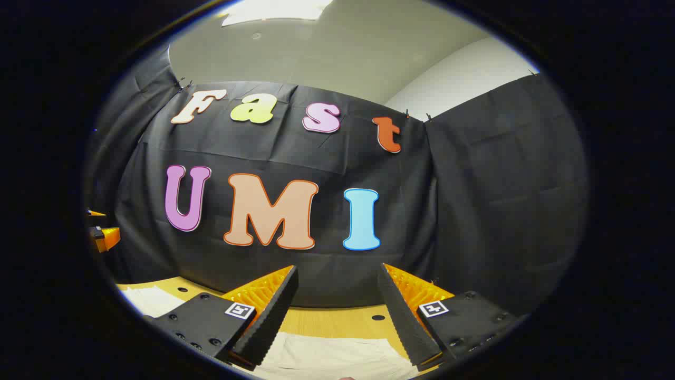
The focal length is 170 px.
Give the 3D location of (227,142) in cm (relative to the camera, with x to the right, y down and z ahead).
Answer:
(-46.9, -24.8, 56.5)

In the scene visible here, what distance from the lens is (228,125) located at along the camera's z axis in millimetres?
579

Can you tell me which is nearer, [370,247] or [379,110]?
[370,247]

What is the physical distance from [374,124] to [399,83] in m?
1.83

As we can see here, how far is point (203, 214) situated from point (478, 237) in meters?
1.28

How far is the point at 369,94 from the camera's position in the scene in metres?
2.11

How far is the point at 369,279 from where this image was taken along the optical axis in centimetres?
63.6

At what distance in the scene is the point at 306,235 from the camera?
23.95 inches

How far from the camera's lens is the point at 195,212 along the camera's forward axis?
0.48m

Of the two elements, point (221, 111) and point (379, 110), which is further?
point (379, 110)

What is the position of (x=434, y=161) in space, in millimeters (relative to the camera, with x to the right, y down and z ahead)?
(666, -258, 1013)

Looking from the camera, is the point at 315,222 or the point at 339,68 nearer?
the point at 315,222

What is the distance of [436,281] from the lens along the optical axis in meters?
0.74

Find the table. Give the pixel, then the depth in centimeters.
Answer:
(337, 316), 52.7 centimeters

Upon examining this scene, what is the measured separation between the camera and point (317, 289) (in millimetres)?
576

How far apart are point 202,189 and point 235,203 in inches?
6.54

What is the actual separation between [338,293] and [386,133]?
3.066ft

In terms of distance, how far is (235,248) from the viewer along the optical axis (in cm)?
52.3

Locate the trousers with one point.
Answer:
(331,357)
